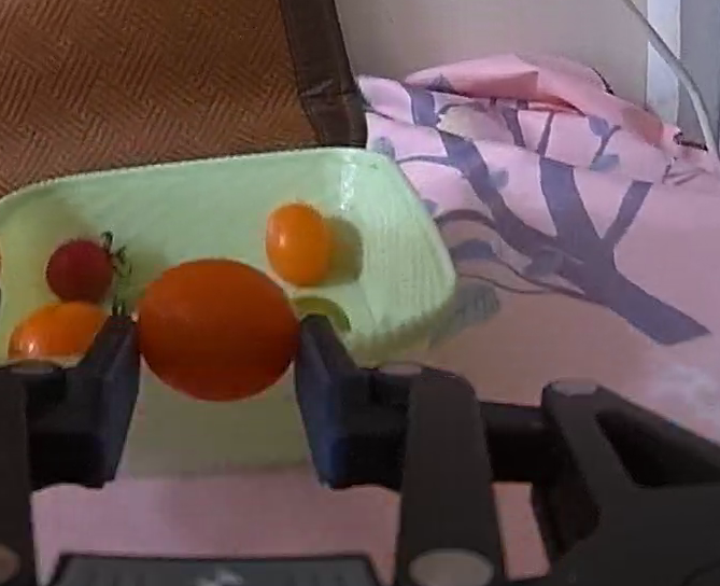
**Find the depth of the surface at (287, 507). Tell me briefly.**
Looking through the camera, the surface at (287, 507) is about 0.225 m away.

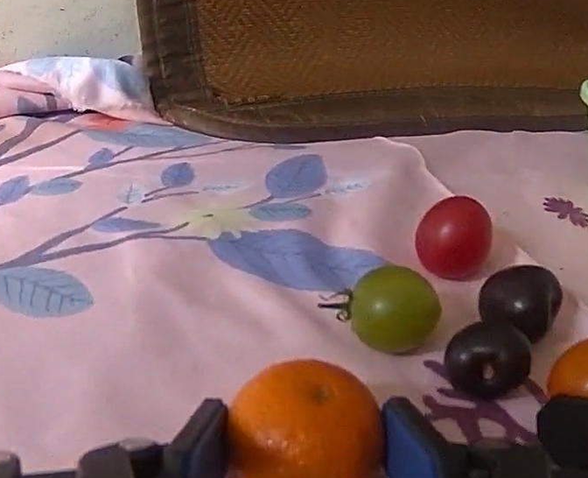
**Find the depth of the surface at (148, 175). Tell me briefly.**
Looking through the camera, the surface at (148, 175) is about 0.297 m away.

